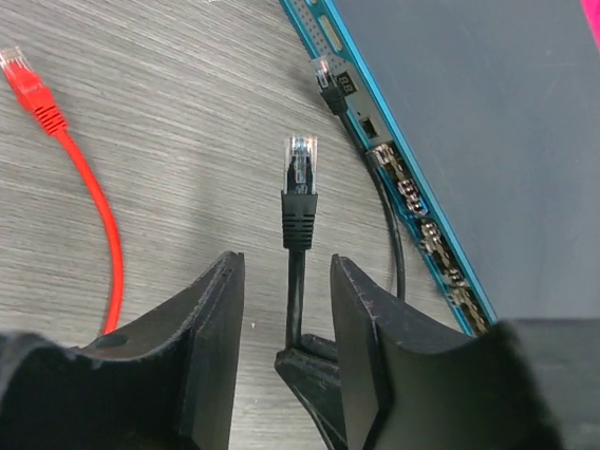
The distance from the camera to the point at <495, 10> is 33.7 centimetres.
The range from the camera to the point at <320, 139> is 30.1 centimetres.
The camera depth at the point at <408, 90> is 28.8 centimetres.
Seen from the camera, the point at <268, 358> lies at a depth of 27.6 centimetres.
The image puts the point at <544, 134> at a depth of 36.4 centimetres.
The vector from the point at <495, 10> to the point at <320, 139> has a length of 19.0 centimetres.
Measured from the camera, the point at <338, 351> is 11.5 centimetres away.
